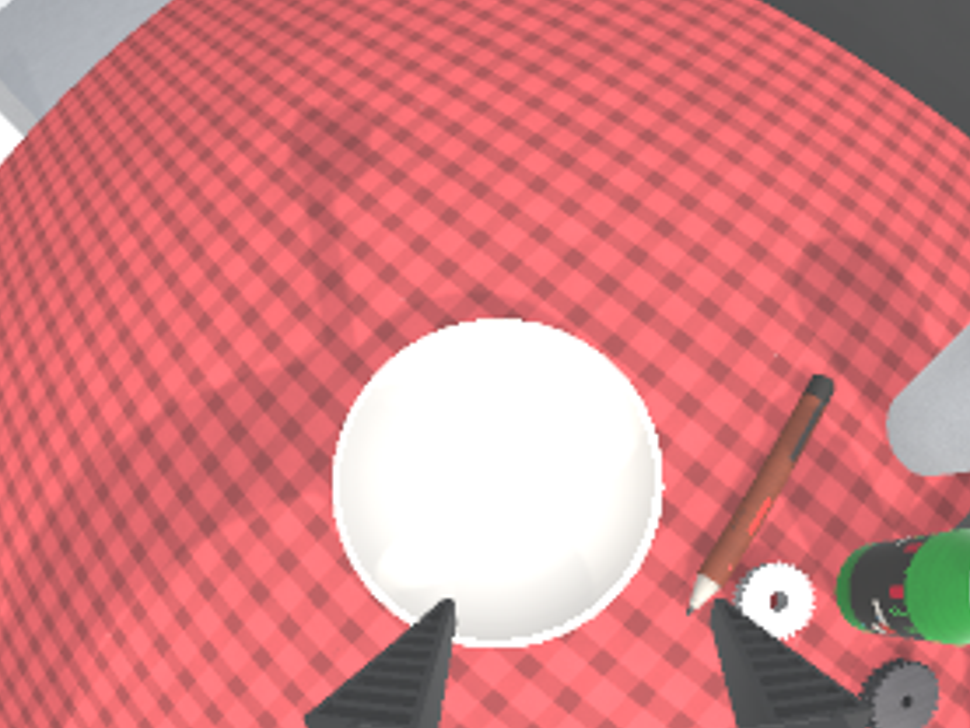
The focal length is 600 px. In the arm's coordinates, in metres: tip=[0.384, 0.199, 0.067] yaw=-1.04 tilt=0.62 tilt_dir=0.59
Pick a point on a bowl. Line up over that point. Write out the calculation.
Bowl: pixel (499, 481)
Going straight down, the gripper lands at: (583, 602)
Offset right in the picture ≈ -0.040 m
Offset up in the picture ≈ 0.055 m
Picture right, in the arm's axes = (cos(yaw), sin(yaw)) = (cos(-1.04), sin(-1.04)) = (0.506, -0.862)
Picture up, in the arm's axes = (-sin(yaw), cos(yaw)) = (0.862, 0.506)
Move = offset right * picture right + offset up * picture up = -0.040 * (0.506, -0.862) + 0.055 * (0.862, 0.506) = (0.027, 0.062) m
Goal = tip + move = (0.384, 0.199) + (0.027, 0.062) = (0.411, 0.261) m
Length of the move = sqrt(0.027^2 + 0.062^2) = 0.068 m
Lined up to begin with (within 0.02 m)? 0.068 >= 0.02, so no
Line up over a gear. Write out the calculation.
Gear: pixel (789, 596)
Going straight down, the gripper lands at: (583, 602)
Offset right in the picture ≈ 0.093 m
Offset up in the picture ≈ -0.003 m
Picture right, in the arm's axes = (cos(yaw), sin(yaw)) = (cos(-1.04), sin(-1.04)) = (0.506, -0.862)
Picture up, in the arm's axes = (-sin(yaw), cos(yaw)) = (0.862, 0.506)
Move = offset right * picture right + offset up * picture up = 0.093 * (0.506, -0.862) + (-0.003) * (0.862, 0.506) = (0.044, -0.082) m
Goal = tip + move = (0.384, 0.199) + (0.044, -0.082) = (0.428, 0.117) m
Length of the move = sqrt(0.044^2 + (-0.082)^2) = 0.093 m
Lined up to begin with (within 0.02 m)? 0.093 >= 0.02, so no
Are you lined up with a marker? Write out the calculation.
Marker: pixel (761, 491)
Going straight down, the gripper lands at: (583, 602)
Offset right in the picture ≈ 0.082 m
Offset up in the picture ≈ 0.047 m
Picture right, in the arm's axes = (cos(yaw), sin(yaw)) = (cos(-1.04), sin(-1.04)) = (0.506, -0.862)
Picture up, in the arm's axes = (-sin(yaw), cos(yaw)) = (0.862, 0.506)
Move = offset right * picture right + offset up * picture up = 0.082 * (0.506, -0.862) + 0.047 * (0.862, 0.506) = (0.082, -0.047) m
Goal = tip + move = (0.384, 0.199) + (0.082, -0.047) = (0.466, 0.152) m
Length of the move = sqrt(0.082^2 + (-0.047)^2) = 0.095 m
Lined up (within 0.02 m)? 0.095 >= 0.02, so no
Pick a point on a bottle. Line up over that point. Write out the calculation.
Bottle: pixel (943, 586)
Going straight down, the gripper lands at: (583, 602)
Offset right in the picture ≈ 0.128 m
Offset up in the picture ≈ -0.001 m
Picture right, in the arm's axes = (cos(yaw), sin(yaw)) = (cos(-1.04), sin(-1.04)) = (0.506, -0.862)
Picture up, in the arm's axes = (-sin(yaw), cos(yaw)) = (0.862, 0.506)
Move = offset right * picture right + offset up * picture up = 0.128 * (0.506, -0.862) + (-0.001) * (0.862, 0.506) = (0.064, -0.111) m
Goal = tip + move = (0.384, 0.199) + (0.064, -0.111) = (0.448, 0.088) m
Length of the move = sqrt(0.064^2 + (-0.111)^2) = 0.128 m
Lined up to begin with (within 0.02 m)? 0.128 >= 0.02, so no
